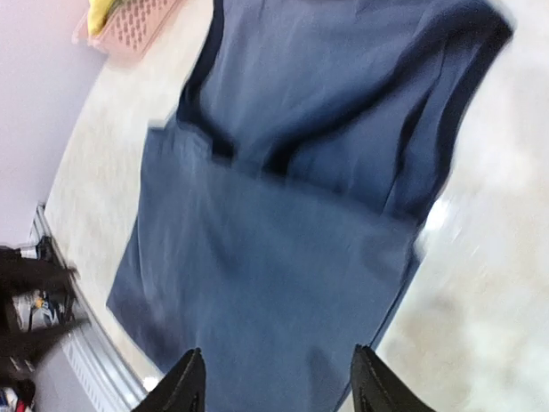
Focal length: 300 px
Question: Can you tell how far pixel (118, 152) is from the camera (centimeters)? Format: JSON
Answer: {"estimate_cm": 38.3}

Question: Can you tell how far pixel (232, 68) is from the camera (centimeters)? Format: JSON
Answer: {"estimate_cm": 28.4}

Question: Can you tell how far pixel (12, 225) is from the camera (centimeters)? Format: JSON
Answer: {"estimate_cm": 51.3}

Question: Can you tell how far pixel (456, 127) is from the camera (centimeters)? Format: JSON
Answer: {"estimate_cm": 18.0}

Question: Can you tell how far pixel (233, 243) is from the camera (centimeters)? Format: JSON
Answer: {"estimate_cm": 23.6}

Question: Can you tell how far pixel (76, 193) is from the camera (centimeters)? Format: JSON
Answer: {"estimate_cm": 43.9}

